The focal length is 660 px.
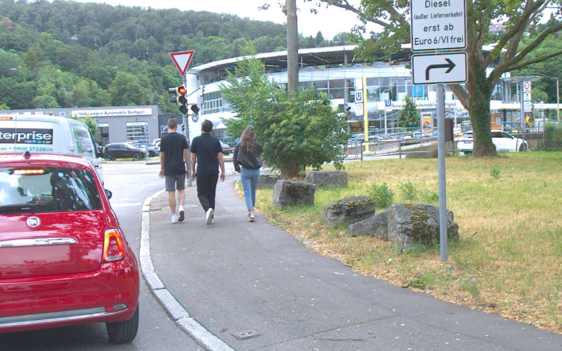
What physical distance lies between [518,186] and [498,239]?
252 inches

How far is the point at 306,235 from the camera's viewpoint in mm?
10045

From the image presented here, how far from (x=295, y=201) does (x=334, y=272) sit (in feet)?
15.9

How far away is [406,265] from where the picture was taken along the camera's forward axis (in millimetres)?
7283

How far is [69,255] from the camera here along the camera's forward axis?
4.81 meters

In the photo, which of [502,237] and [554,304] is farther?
[502,237]

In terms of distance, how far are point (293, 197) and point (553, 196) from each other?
499 centimetres

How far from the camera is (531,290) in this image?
596 cm

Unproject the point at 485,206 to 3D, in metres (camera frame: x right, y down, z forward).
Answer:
(3.65, 0.53, 11.94)

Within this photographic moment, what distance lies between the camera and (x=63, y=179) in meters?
5.76

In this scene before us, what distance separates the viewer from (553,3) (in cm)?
1175

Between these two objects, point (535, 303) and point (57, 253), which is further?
point (535, 303)

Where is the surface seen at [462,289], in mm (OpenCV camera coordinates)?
(1755, 1055, 6481)

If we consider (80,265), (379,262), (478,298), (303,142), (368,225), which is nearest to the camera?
(80,265)

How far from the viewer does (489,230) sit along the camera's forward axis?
9329 millimetres

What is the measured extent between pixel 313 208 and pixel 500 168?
1112cm

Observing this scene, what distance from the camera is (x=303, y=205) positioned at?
486 inches

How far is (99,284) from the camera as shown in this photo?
4.84 m

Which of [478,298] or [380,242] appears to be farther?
[380,242]

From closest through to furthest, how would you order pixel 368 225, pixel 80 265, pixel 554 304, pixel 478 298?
pixel 80 265, pixel 554 304, pixel 478 298, pixel 368 225

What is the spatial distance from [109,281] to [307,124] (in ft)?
48.3

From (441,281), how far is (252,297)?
6.23 ft

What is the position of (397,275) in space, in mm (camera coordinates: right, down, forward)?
(1258, 1023, 7190)
